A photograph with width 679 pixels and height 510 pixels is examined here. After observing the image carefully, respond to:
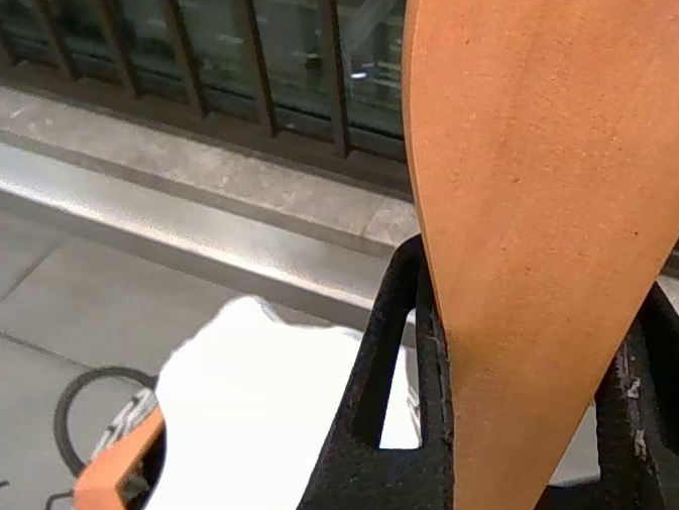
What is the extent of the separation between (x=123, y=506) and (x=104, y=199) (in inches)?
28.71

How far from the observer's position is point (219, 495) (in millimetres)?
679

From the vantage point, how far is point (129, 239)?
4.376 ft

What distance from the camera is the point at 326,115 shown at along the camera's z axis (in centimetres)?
100.9

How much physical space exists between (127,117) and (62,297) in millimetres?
372

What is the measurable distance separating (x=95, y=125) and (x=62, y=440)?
515mm

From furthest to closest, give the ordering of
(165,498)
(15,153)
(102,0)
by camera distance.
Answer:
(15,153), (102,0), (165,498)

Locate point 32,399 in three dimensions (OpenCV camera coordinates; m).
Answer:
(-0.493, 0.239, 1.184)

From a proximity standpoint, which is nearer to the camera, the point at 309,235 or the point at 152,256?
the point at 309,235

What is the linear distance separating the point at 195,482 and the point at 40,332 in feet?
2.30

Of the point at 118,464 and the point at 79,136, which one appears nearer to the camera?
the point at 118,464

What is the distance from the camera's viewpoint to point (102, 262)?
1.37 meters

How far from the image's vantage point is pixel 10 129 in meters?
1.22

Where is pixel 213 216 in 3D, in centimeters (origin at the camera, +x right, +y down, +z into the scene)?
(-20.4, -6.4, 117.1)

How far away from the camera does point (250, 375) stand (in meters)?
0.76

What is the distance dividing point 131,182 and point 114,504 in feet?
1.96

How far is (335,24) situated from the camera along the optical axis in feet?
2.86

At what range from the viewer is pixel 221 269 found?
125.5cm

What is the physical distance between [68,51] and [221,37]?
0.30 meters

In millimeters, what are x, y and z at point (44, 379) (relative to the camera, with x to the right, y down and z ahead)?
(-484, 210, 1208)

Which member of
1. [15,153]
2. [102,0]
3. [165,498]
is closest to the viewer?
[165,498]

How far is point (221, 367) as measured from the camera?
2.515 feet

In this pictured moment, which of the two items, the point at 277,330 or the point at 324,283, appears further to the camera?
the point at 324,283
